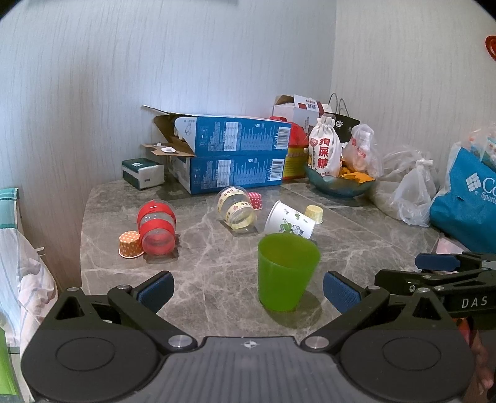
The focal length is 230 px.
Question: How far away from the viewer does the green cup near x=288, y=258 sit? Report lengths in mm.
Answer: 290mm.

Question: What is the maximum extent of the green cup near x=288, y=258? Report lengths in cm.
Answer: It measures roughly 10.0cm.

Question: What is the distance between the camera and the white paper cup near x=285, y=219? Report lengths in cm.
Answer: I'd estimate 40.1cm.

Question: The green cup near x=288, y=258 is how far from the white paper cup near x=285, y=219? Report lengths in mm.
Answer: roughly 123mm

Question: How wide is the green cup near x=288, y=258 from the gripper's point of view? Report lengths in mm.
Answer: Probably around 63mm.

